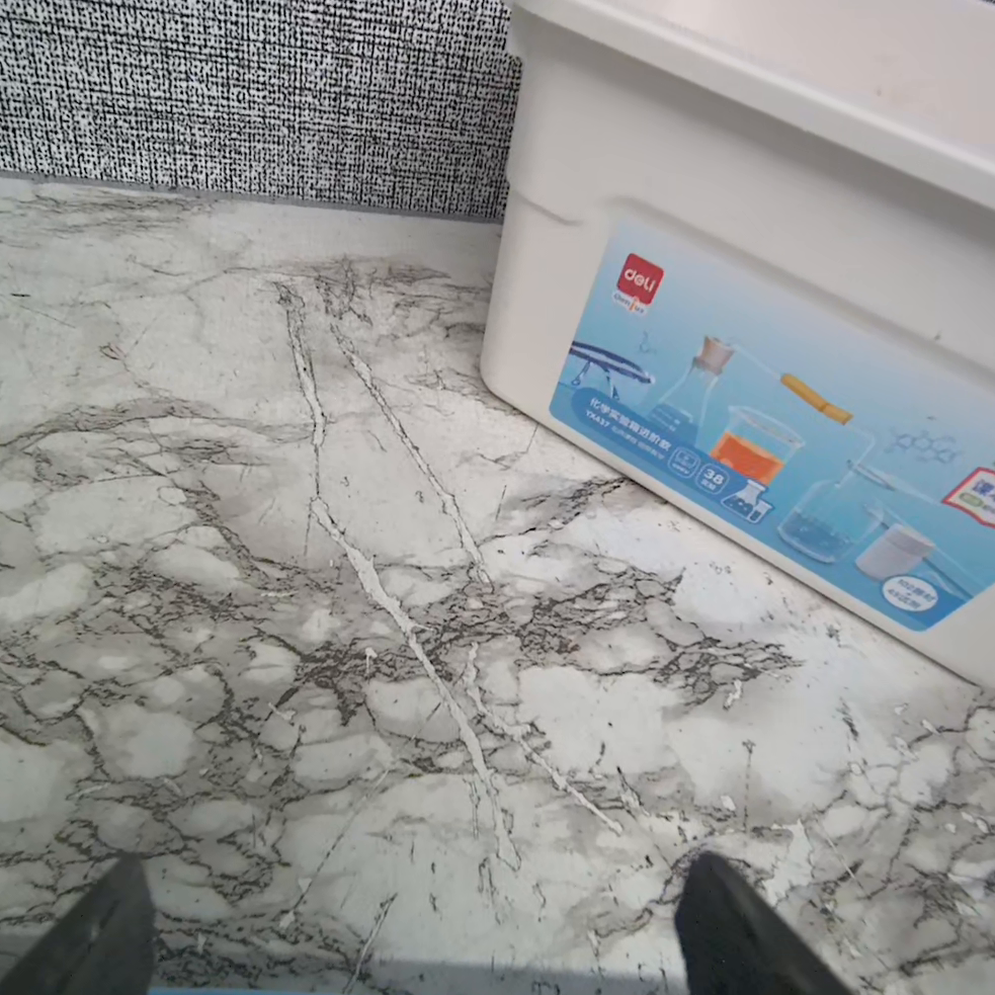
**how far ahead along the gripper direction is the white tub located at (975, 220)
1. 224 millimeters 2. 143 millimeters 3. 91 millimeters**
2. 143 millimeters

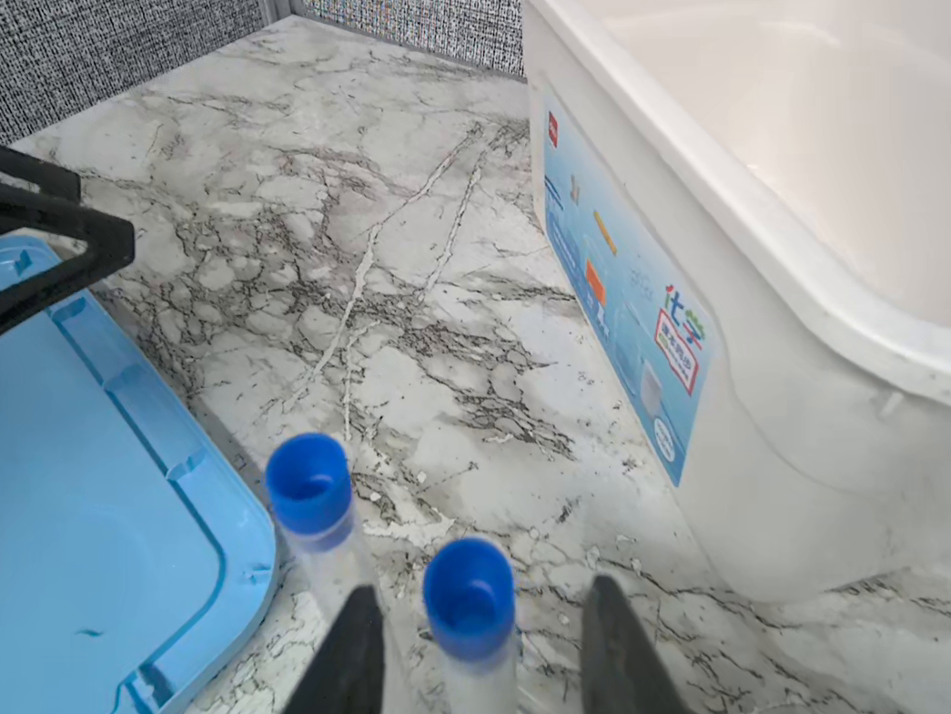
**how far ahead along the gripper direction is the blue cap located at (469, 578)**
10 millimeters.

